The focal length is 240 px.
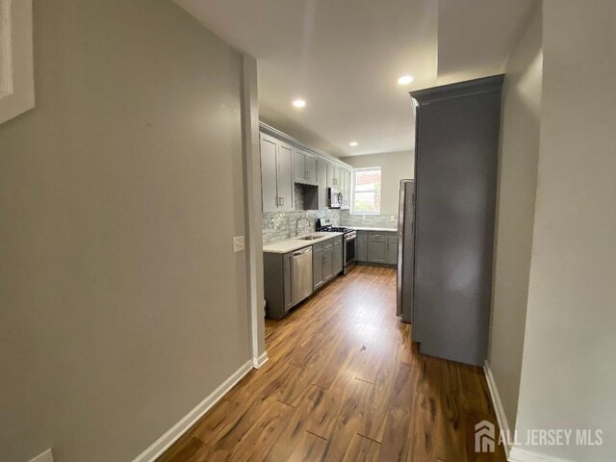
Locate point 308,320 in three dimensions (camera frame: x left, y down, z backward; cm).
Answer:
(-1, 113, -306)

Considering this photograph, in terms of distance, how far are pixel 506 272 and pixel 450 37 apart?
64.1 inches

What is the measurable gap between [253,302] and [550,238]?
6.49 ft

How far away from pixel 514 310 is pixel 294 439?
1.55 meters

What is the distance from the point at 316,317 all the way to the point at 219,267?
1.77 m

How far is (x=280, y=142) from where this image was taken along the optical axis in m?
3.42

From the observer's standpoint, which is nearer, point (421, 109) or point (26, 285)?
point (26, 285)

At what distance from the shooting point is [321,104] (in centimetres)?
297

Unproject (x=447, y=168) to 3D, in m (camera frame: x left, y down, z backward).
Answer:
(-1.20, -0.53, -2.10)

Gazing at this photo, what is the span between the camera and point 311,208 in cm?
462

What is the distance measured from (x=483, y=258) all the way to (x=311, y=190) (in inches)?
122

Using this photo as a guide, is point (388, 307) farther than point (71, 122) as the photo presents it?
Yes

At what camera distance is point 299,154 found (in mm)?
3912

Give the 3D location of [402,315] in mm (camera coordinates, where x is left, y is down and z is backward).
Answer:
(-1161, 1031, -2984)

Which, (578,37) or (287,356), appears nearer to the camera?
(578,37)

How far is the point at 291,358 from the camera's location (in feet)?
7.56

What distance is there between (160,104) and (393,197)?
18.0ft

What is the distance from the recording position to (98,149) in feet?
3.71

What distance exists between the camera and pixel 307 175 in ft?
13.7

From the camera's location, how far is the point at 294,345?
2527mm

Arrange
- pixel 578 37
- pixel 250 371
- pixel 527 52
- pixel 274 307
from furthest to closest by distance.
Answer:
pixel 274 307 → pixel 250 371 → pixel 527 52 → pixel 578 37

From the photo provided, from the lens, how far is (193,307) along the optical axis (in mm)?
1616

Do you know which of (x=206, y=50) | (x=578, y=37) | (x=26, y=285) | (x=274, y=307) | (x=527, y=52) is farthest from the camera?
(x=274, y=307)
